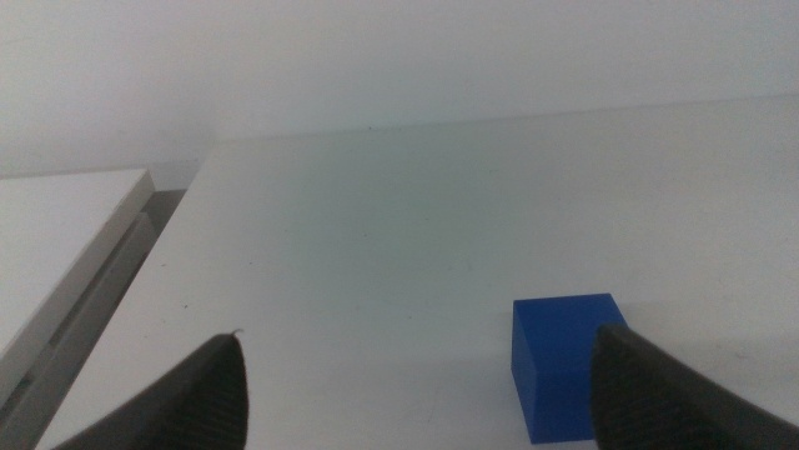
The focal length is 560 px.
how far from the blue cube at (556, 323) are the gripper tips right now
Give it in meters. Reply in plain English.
The blue cube at (556, 323) is 0.175 meters away.
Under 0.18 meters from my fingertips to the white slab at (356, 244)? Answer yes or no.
no
